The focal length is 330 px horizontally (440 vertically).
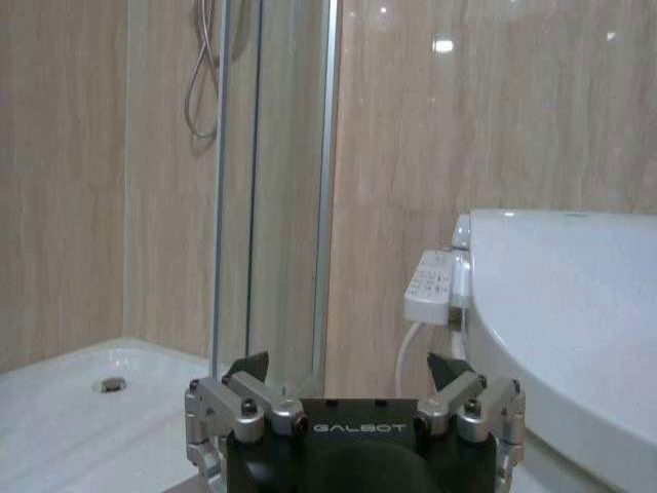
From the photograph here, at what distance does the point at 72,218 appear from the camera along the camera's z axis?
1.17 metres

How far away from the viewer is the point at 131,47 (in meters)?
1.33

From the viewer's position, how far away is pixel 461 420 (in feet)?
0.44

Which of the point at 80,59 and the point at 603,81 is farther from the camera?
the point at 80,59

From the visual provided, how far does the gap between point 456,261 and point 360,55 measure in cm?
63.7

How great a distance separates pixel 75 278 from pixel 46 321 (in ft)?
0.44

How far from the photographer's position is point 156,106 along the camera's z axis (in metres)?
1.30

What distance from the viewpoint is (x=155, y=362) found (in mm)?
1252

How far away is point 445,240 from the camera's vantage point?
3.273ft

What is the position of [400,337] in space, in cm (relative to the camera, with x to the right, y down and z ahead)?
(21.0, 20.9, 104.3)

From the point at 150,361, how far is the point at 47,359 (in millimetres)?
310

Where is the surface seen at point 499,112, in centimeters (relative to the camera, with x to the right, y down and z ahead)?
(47.0, -28.8, 94.6)

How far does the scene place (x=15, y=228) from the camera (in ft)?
3.37

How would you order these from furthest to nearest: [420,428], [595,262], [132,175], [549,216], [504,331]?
[132,175] > [549,216] > [595,262] > [504,331] > [420,428]

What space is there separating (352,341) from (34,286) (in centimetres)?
104.8

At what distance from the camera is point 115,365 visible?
48.04 inches

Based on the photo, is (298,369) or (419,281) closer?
(419,281)

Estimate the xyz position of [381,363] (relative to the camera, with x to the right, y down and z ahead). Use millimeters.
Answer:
(152, 275, 1064)

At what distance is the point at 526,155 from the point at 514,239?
1.479 feet

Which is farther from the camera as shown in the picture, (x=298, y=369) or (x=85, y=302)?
(x=85, y=302)

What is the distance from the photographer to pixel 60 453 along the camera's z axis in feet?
2.69

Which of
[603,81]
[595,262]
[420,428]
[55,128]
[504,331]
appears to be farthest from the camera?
[55,128]

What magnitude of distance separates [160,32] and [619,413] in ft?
5.08
